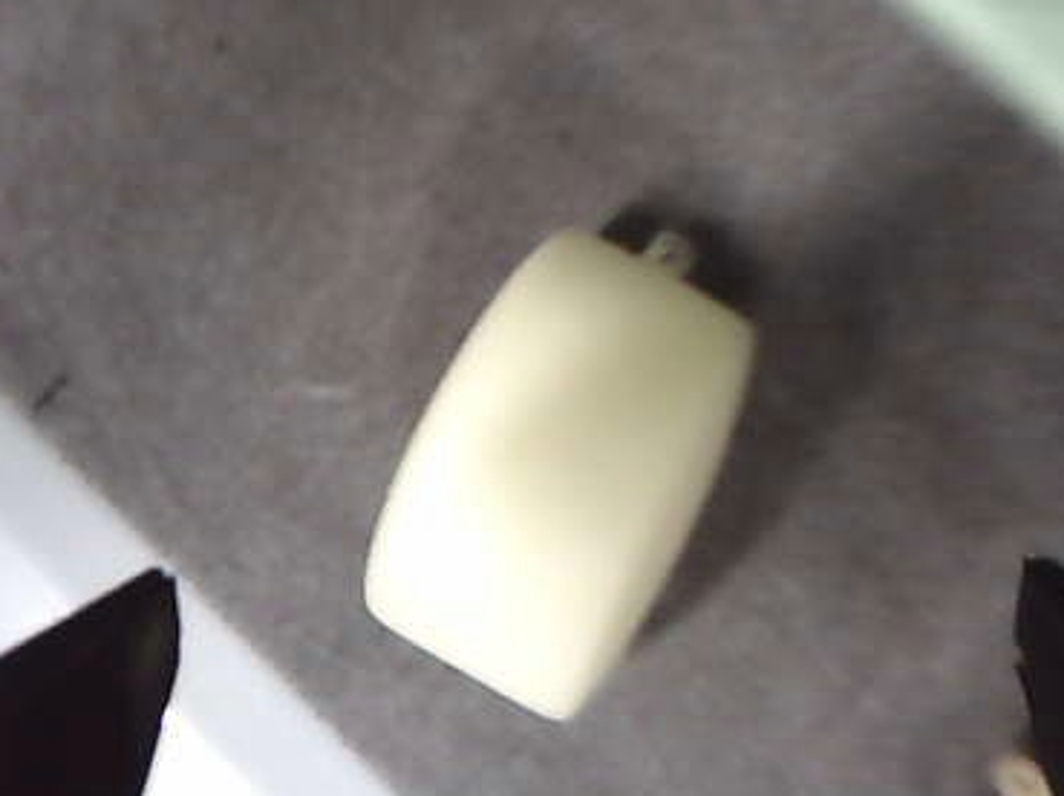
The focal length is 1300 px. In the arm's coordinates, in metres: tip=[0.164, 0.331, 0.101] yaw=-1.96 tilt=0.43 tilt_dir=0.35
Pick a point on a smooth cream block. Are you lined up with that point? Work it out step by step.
Smooth cream block: pixel (569, 436)
Spot straight below the gripper: (694, 522)
Gap right in the picture ≈ -0.015 m
Gap up in the picture ≈ 0.010 m
Picture right, in the arm's axes = (cos(yaw), sin(yaw)) = (cos(-1.96), sin(-1.96)) = (-0.379, -0.925)
Picture up, in the arm's axes = (-sin(yaw), cos(yaw)) = (0.925, -0.379)
Move = gap right × picture right + gap up × picture up = -0.015 × (-0.379, -0.925) + 0.010 × (0.925, -0.379) = (0.015, 0.010) m
Goal = tip + move = (0.164, 0.331) + (0.015, 0.010) = (0.179, 0.341) m
Distance to move = √(0.015² + 0.010²) = 0.018 m
Lined up (within 0.02 m)? 0.018 < 0.02, so yes
